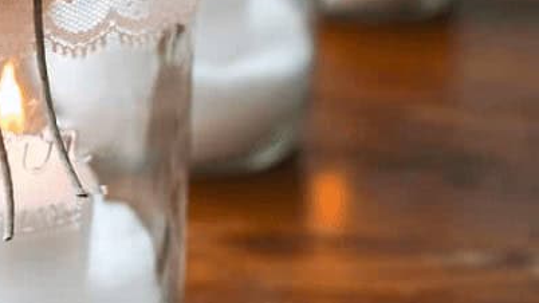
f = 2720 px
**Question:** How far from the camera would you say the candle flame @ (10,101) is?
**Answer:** 27.2 in or so.

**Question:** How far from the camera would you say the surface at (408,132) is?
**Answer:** 35.9 in or so.

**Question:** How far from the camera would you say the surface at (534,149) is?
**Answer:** 35.5 in or so.

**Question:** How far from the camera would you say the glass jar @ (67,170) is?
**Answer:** 27.3 in or so.

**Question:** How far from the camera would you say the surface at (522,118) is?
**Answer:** 36.4 in or so.

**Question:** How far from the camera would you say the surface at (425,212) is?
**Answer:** 33.5 in or so.

